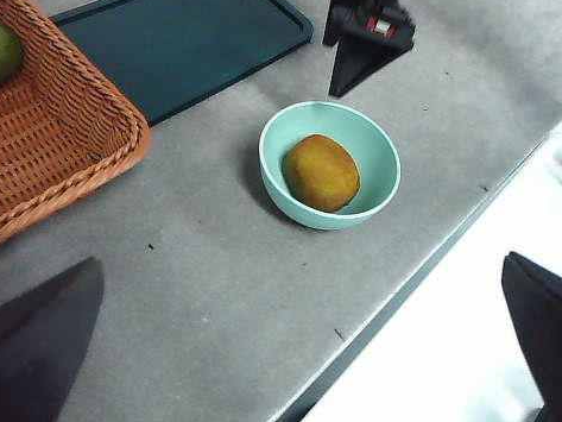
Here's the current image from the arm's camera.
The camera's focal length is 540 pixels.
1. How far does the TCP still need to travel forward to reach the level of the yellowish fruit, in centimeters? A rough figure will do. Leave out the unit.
31
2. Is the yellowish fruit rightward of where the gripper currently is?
Yes.
